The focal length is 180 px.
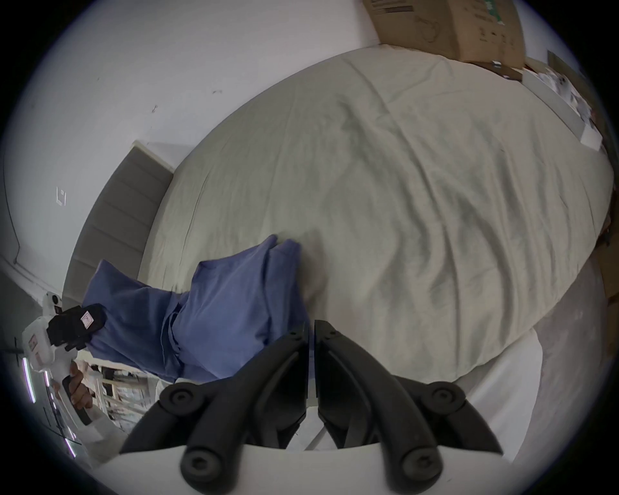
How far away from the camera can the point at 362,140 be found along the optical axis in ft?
0.755

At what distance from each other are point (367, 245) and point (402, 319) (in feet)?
0.257

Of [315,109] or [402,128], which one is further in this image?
[315,109]

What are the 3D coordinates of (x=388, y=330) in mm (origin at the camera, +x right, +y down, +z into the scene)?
(68, 71, 138)

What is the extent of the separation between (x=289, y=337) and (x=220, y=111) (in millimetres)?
1169

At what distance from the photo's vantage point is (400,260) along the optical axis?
156 mm

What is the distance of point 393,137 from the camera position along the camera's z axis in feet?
0.682

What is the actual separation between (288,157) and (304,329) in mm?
289

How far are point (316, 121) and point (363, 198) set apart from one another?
0.228 meters

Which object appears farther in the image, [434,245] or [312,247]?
[312,247]

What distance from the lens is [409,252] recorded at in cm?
15.4

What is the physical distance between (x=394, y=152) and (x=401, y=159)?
0.054 ft

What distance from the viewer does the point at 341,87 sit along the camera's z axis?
342 mm

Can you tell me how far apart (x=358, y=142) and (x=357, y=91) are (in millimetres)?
206

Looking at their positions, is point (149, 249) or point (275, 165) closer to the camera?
point (275, 165)

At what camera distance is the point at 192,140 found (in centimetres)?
86.0

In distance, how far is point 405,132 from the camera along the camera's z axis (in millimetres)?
202

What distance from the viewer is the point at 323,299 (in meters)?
0.177

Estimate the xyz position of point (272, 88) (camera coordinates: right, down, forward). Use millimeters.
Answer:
(-181, -776, 657)

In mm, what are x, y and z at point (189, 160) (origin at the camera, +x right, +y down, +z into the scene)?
(-659, -481, 788)

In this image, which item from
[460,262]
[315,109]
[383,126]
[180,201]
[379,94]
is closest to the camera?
[460,262]

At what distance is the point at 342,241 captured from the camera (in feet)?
0.626

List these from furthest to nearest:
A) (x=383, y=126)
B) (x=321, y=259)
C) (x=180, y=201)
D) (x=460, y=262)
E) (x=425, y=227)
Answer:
(x=180, y=201), (x=383, y=126), (x=321, y=259), (x=425, y=227), (x=460, y=262)
